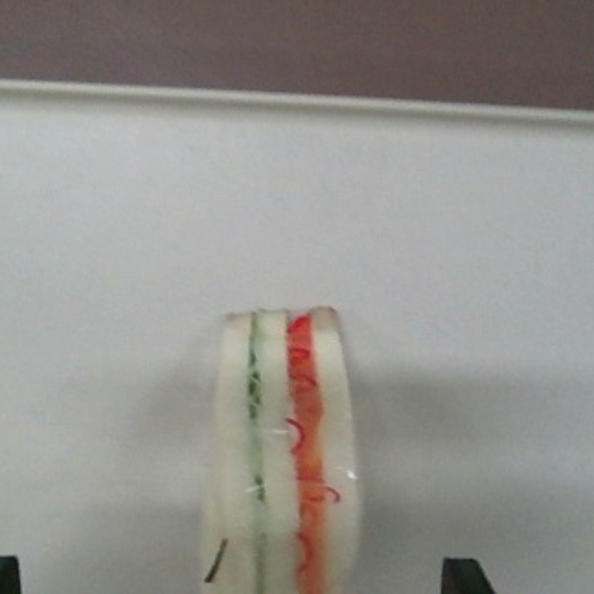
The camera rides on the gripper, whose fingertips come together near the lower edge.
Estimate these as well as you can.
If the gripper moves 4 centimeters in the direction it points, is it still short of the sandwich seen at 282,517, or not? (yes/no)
yes
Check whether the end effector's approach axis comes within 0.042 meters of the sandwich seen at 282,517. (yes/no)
yes
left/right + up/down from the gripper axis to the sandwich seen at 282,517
1.0 centimeters right; 2.3 centimeters down
